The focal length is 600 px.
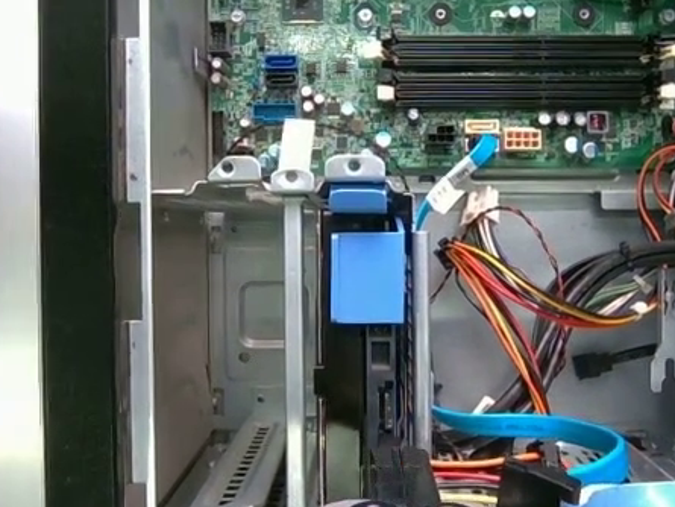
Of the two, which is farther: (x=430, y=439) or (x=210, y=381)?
(x=210, y=381)

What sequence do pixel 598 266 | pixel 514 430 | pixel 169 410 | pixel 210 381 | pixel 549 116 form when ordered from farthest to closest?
pixel 210 381
pixel 549 116
pixel 598 266
pixel 169 410
pixel 514 430

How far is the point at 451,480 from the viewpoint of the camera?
17.1cm

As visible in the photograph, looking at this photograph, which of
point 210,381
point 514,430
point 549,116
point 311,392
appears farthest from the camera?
point 210,381

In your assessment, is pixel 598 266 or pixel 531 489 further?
pixel 598 266

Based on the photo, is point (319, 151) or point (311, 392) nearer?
point (311, 392)

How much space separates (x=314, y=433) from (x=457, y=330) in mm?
163

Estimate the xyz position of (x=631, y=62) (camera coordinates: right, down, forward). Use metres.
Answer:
(0.149, -0.096, 0.293)

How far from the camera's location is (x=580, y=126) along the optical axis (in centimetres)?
30.0

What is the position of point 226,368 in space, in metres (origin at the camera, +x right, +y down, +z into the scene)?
(-0.059, 0.062, 0.329)

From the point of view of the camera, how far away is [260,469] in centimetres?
25.3

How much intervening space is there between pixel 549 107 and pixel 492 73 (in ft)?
0.111

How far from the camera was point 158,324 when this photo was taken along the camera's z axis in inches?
9.32

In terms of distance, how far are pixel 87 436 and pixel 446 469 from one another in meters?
0.098

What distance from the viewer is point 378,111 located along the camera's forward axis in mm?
306

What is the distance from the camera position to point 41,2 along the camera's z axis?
6.15 inches

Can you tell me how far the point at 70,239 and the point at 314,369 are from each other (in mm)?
75

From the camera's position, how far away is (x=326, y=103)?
30.6cm

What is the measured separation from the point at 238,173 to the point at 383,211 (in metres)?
0.042

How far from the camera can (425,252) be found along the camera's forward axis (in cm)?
18.1

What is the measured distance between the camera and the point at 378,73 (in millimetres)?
289

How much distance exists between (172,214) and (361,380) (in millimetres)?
125

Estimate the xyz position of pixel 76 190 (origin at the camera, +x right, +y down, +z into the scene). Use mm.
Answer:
(-67, -16, 158)
